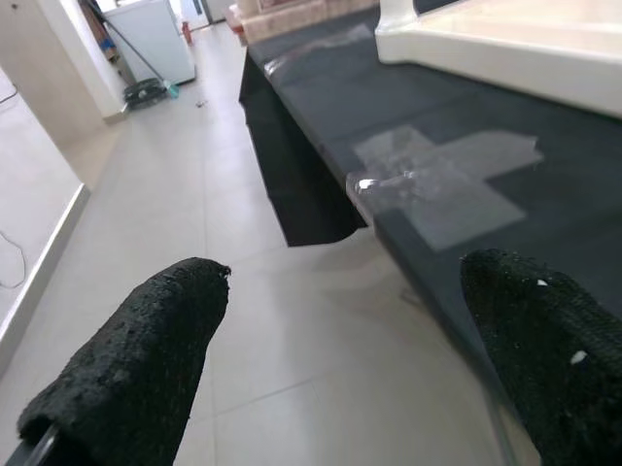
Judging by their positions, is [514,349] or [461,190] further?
[461,190]

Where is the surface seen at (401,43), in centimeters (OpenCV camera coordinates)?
(9.3, -20.1, 41.8)

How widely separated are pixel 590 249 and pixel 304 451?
2.520ft

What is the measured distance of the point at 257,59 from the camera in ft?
2.06

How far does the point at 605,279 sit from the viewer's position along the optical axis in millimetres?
164

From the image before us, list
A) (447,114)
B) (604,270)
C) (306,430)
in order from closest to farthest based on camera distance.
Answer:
(604,270), (447,114), (306,430)

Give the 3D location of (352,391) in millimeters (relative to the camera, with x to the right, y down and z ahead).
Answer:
(84, 339, 864)

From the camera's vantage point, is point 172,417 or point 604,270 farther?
point 604,270

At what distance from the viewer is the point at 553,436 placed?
0.07 m

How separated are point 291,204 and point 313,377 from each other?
1.307 feet

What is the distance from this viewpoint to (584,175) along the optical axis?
21.7 centimetres

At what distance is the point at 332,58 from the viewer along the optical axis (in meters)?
0.51

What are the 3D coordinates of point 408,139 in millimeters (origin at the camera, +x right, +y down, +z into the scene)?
(71, -72, 300)

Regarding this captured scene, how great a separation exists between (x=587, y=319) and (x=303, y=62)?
0.52 meters

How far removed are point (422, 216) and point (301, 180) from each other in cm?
64.9

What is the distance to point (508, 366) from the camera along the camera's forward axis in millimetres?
83

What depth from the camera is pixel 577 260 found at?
0.571ft

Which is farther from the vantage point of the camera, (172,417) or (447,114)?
(447,114)

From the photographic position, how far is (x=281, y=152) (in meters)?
0.83

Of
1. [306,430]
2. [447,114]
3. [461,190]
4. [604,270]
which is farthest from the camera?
[306,430]

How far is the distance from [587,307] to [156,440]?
7.6cm

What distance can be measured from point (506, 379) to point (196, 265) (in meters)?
0.07

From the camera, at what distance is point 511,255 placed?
9.2 centimetres
